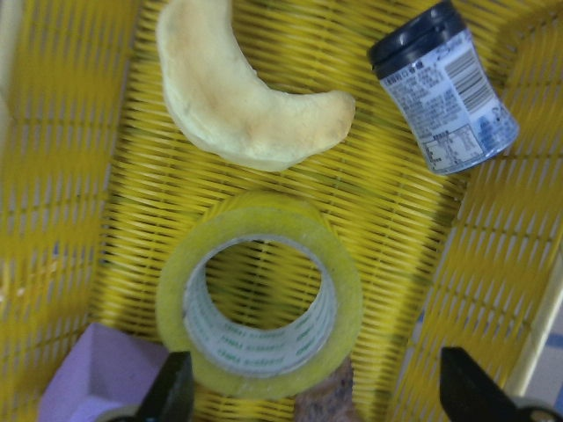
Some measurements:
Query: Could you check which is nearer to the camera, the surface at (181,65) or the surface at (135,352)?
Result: the surface at (181,65)
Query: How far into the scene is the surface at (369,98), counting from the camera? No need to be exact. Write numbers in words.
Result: ten inches
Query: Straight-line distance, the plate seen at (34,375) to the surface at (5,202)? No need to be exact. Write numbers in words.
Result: no plate in this image
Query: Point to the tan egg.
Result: tan egg not found
